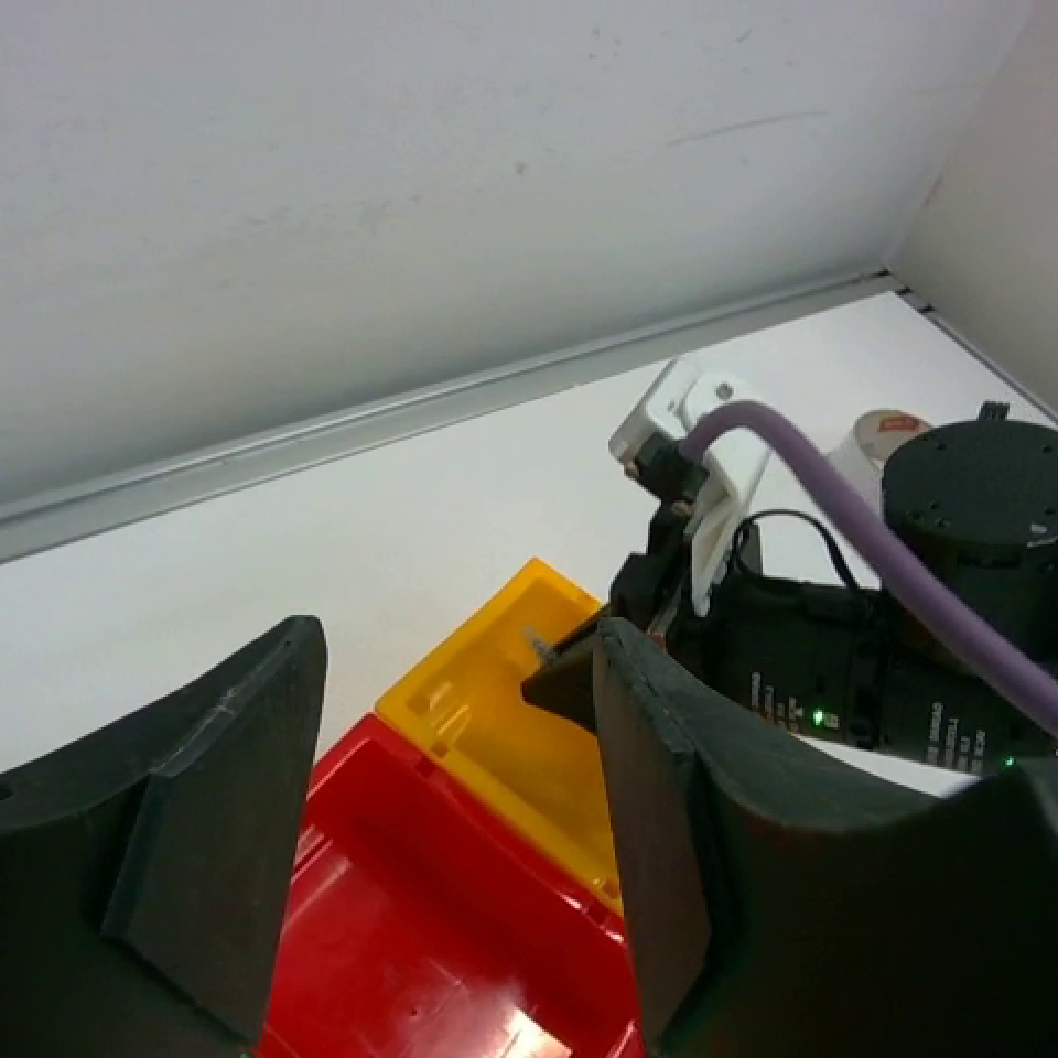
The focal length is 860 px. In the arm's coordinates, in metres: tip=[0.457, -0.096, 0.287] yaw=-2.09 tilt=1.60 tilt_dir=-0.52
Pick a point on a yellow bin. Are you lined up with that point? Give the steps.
Yellow bin: at (523, 761)
Where the gripper would land if lowered straight down: (365, 1011)
Error right in the image ≈ 0.071 m
Error up in the image ≈ 0.118 m
Image right, in the arm's axes = (cos(yaw), sin(yaw)) = (cos(-2.09), sin(-2.09)) = (-0.496, -0.868)
Image up, in the arm's axes = (-sin(yaw), cos(yaw)) = (0.868, -0.496)
Move = error right × image right + error up × image up = 0.071 × (-0.496, -0.868) + 0.118 × (0.868, -0.496) = (0.067, -0.120) m
Target = tip + move = (0.457, -0.096) + (0.067, -0.120) = (0.524, -0.216) m
Distance to move = √(0.067² + (-0.120)²) = 0.137 m
Lined up (within 0.02 m)? 0.137 ≥ 0.02, so no
